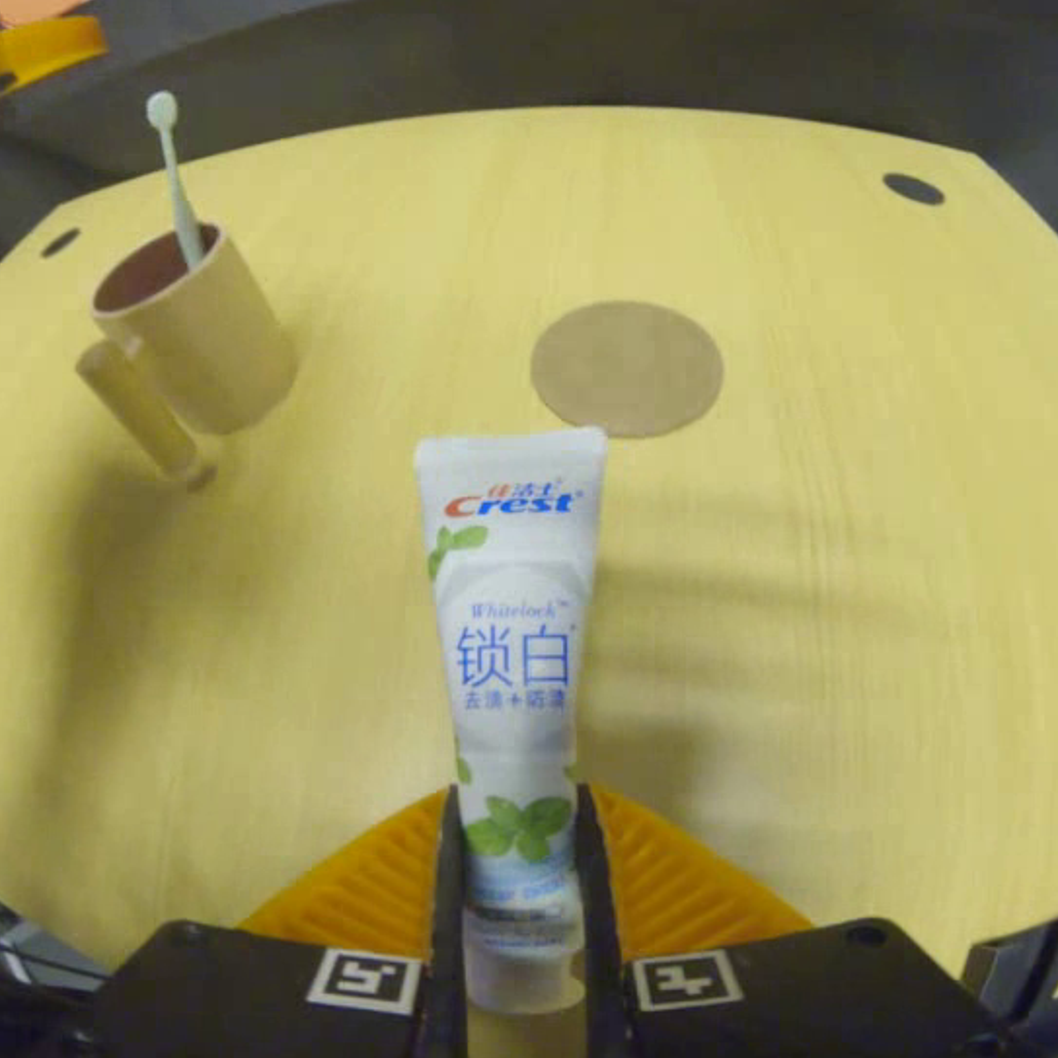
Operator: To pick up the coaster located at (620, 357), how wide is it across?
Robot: 9 cm
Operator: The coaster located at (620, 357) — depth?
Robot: 30 cm
